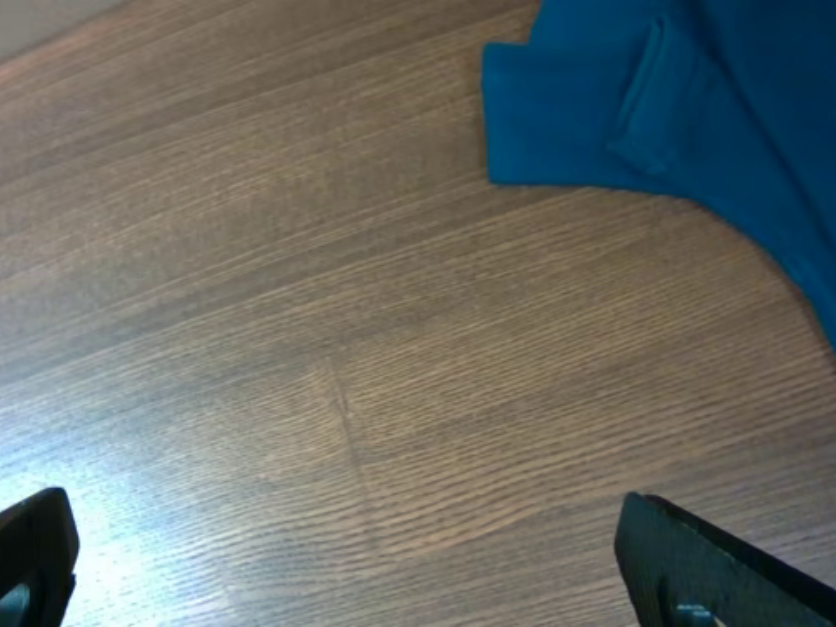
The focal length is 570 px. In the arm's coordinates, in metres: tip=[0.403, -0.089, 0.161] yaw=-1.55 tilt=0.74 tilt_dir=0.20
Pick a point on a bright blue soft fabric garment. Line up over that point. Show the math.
Bright blue soft fabric garment: pixel (737, 105)
Where the gripper would land: (423, 499)
Gap right in the picture ≈ 0.158 m
Gap up in the picture ≈ 0.181 m
Picture right, in the arm's axes = (cos(yaw), sin(yaw)) = (cos(-1.55), sin(-1.55)) = (0.021, -1.000)
Picture up, in the arm's axes = (-sin(yaw), cos(yaw)) = (1.000, 0.021)
Move = gap right × picture right + gap up × picture up = 0.158 × (0.021, -1.000) + 0.181 × (1.000, 0.021) = (0.184, -0.154) m
Goal = tip + move = (0.403, -0.089) + (0.184, -0.154) = (0.587, -0.243) m
Length of the move = √(0.184² + (-0.154)²) = 0.240 m
Lined up before the move (within 0.02 m)? 0.240 ≥ 0.02, so no
